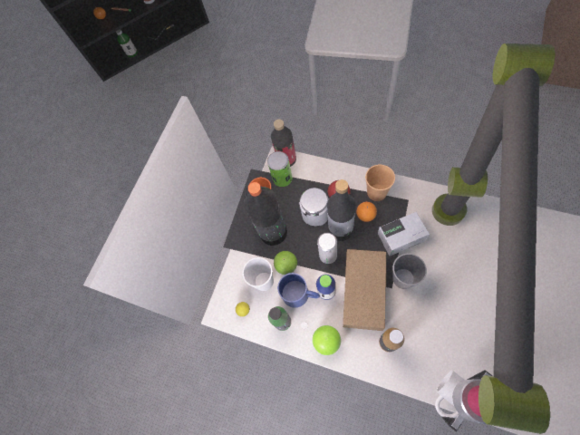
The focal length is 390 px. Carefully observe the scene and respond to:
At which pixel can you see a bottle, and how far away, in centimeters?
(284, 140), 118.6 centimeters

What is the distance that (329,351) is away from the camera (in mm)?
1026

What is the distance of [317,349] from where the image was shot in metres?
1.036

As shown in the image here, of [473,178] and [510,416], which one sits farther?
[473,178]

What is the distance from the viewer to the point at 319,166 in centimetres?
131.0

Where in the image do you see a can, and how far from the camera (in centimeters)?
(280, 169), 118.4 centimeters

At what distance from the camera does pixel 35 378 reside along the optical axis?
1.751 meters

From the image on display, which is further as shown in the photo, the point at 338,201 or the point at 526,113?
the point at 338,201

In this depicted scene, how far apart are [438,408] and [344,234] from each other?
0.497 m

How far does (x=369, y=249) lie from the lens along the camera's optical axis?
117.9 centimetres

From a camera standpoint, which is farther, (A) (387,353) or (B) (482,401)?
(A) (387,353)

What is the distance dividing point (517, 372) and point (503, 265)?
6.61 inches

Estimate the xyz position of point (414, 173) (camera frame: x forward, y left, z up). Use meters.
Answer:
(1.931, -0.616, 0.217)

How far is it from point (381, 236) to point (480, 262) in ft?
0.950

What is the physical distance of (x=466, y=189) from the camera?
99.4cm

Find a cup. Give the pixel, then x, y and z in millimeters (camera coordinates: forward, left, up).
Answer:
(379, 181), at (1239, -283, 114)

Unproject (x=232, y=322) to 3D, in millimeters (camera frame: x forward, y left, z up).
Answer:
(1143, 168, -306)

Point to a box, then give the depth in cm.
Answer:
[402, 234], 112.5 cm

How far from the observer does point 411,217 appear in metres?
1.141

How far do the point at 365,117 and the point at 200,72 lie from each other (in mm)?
1029

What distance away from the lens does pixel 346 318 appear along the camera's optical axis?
104.8 centimetres
